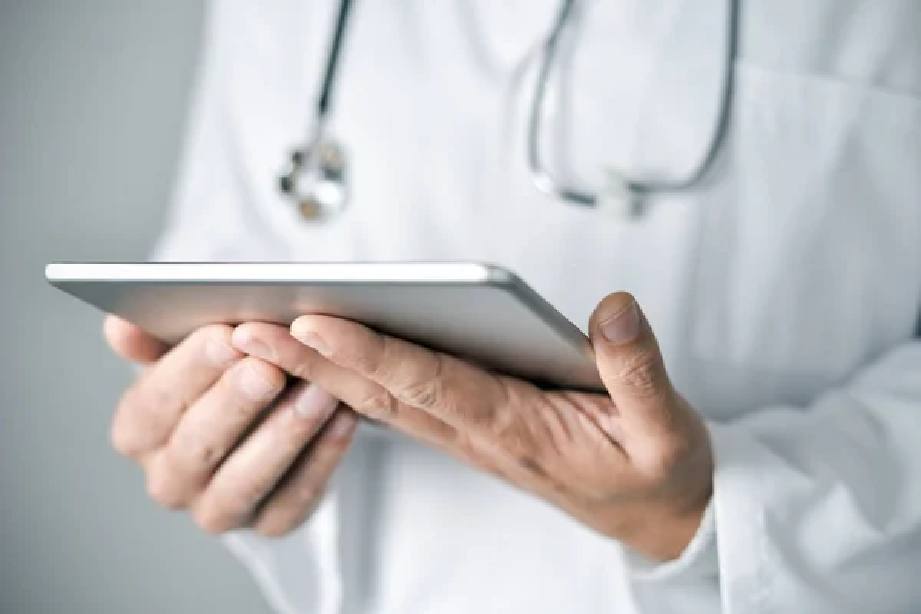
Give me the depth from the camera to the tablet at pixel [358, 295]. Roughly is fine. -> 52 cm
